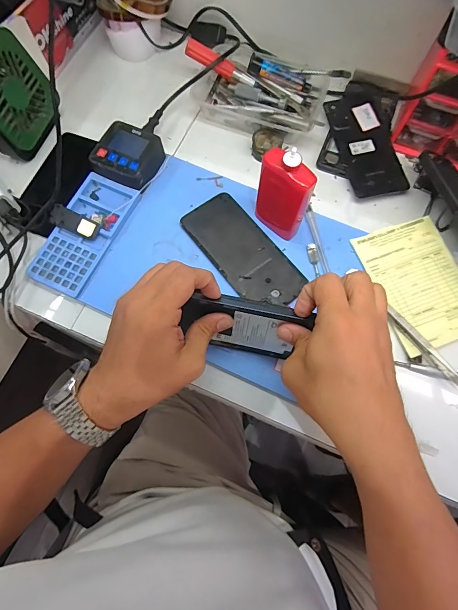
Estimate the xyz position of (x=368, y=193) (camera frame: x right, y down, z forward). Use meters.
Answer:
(0.178, -0.143, 0.440)

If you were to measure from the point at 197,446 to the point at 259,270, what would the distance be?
1.008ft

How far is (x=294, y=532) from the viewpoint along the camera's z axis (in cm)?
44.5

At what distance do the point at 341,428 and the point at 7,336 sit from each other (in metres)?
0.43

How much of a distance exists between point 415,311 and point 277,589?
0.996ft

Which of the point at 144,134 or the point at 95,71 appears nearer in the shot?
the point at 144,134

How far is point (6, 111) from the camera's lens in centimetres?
39.5

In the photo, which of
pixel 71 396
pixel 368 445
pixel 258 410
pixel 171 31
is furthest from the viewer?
pixel 171 31

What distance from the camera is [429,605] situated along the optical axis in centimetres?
23.5

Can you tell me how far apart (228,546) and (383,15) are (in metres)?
0.62

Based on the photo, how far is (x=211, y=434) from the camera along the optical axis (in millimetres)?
547

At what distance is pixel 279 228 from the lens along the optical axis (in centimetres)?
40.1

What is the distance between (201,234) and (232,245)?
4.0cm

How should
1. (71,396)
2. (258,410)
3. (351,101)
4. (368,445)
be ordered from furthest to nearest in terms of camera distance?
(351,101), (258,410), (71,396), (368,445)

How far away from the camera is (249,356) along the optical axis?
0.37m

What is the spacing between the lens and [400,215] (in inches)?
17.19

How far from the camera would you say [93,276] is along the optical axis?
1.295 feet

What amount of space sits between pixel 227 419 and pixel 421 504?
14.40 inches

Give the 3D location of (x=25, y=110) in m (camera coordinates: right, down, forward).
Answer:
(-0.246, -0.234, 0.416)

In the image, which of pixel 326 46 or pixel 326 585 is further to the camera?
pixel 326 46

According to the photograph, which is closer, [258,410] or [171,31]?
[258,410]

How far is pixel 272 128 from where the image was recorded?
45.4 cm

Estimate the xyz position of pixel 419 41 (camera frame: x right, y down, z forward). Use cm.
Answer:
(23.9, -33.1, 43.4)
